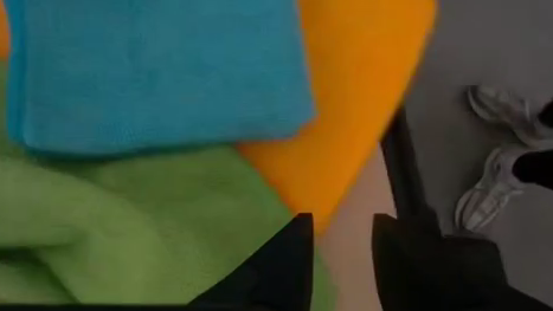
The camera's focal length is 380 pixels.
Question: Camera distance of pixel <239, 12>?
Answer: 0.201 m

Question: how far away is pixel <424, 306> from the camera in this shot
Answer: 0.067 m

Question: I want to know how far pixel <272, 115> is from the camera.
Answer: 0.192 m

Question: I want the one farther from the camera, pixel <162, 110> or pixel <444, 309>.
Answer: pixel <162, 110>

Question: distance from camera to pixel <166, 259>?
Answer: 0.151 m

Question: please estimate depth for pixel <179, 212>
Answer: 0.166 m

